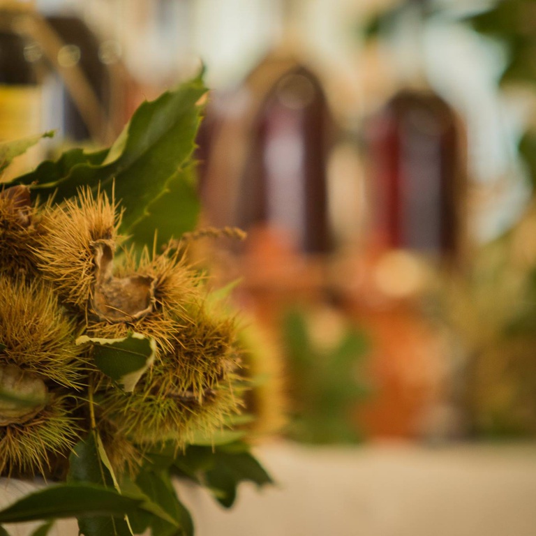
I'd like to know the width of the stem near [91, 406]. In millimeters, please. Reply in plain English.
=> Best guess: 2 mm.
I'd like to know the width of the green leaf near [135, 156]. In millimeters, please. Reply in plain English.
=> Best guess: 47 mm.
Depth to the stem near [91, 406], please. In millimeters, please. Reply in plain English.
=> It's 470 mm away.
